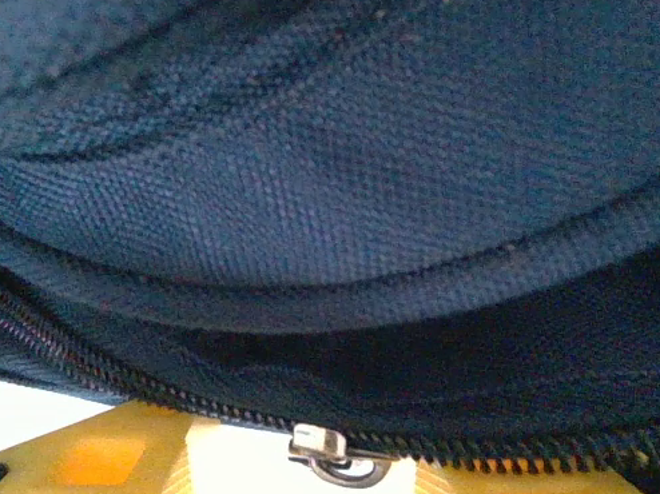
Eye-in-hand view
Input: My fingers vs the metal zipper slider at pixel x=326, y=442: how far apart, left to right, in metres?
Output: right by 0.003 m
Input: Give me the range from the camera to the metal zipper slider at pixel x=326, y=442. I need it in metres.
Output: approx. 0.070 m
